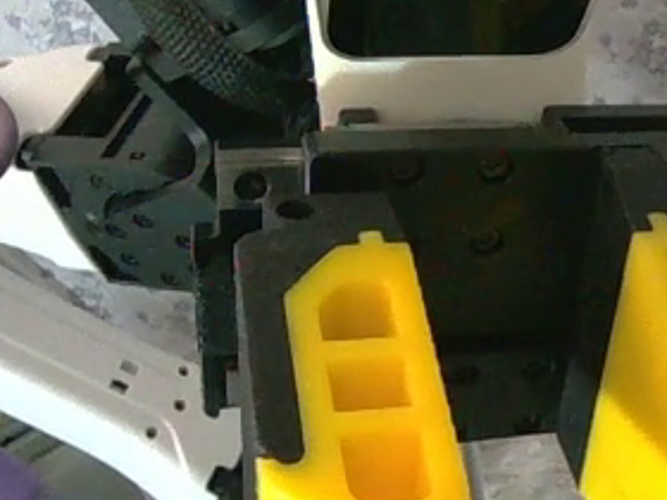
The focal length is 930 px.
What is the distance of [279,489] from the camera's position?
11.4cm

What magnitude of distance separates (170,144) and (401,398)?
16.9cm

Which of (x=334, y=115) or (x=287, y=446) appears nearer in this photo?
(x=287, y=446)

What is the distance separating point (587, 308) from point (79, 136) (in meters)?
0.19

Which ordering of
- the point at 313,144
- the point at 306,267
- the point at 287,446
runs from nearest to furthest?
the point at 287,446
the point at 306,267
the point at 313,144

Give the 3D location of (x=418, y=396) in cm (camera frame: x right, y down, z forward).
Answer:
(1.1, 1.9, 12.4)

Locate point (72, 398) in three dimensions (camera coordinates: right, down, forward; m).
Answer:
(-0.117, 0.067, 0.447)

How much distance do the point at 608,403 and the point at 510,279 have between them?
0.03 meters

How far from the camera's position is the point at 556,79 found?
0.543ft

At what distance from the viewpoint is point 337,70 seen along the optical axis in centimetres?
15.9

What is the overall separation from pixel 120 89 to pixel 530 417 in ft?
0.62

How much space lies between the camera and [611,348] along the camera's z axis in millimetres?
157

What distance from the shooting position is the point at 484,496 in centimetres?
55.7

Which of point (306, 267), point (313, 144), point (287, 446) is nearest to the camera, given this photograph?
point (287, 446)

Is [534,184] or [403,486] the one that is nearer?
[403,486]

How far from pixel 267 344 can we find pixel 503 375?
0.231 feet

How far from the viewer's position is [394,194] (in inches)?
6.29

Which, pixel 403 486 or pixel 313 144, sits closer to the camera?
pixel 403 486

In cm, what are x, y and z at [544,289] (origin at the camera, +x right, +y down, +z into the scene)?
(4.1, 0.8, 17.6)

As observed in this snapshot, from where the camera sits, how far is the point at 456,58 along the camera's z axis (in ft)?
0.52

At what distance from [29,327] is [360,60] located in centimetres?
33.8

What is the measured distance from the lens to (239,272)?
0.14 meters

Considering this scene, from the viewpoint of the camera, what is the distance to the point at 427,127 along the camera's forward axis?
173 mm
